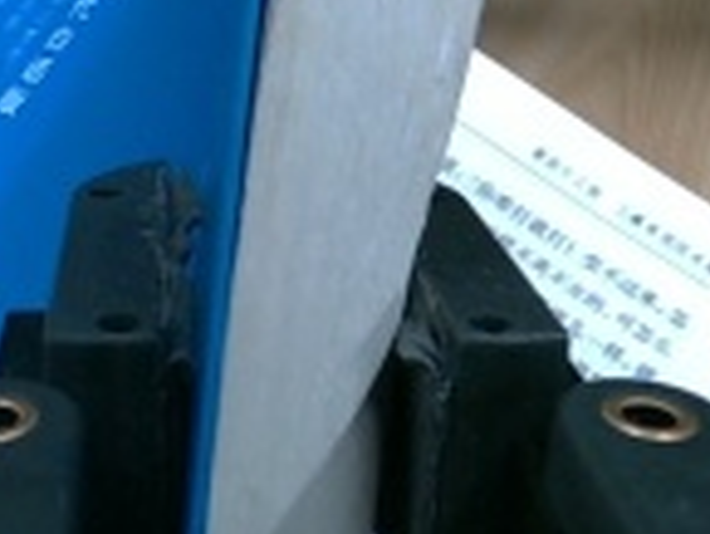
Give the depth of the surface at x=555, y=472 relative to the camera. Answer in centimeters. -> about 7.8cm
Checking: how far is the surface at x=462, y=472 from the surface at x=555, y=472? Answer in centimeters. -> about 0.8cm
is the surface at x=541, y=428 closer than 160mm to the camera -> yes
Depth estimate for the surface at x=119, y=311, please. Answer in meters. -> about 0.083m
